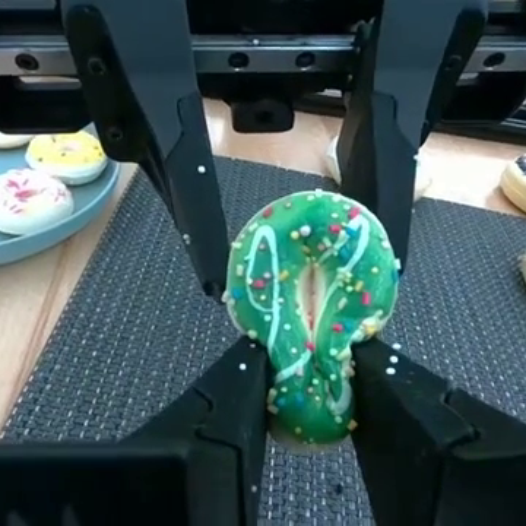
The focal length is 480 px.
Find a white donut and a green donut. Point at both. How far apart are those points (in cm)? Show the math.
White donut: pixel (25, 202), depth: about 25.1 cm
Green donut: pixel (313, 275), depth: about 9.5 cm
Offset in the image plane: about 14.0 cm
Depth offset = 25.1 - 9.5 = 15.6 cm
Straight-line distance = sqrt(offset in the image plane^2 + depth offset^2) = sqrt(14.0^2 + 15.6^2) = 21.0 cm
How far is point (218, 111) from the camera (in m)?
0.423
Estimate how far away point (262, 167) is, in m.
0.365
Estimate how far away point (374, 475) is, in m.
0.084
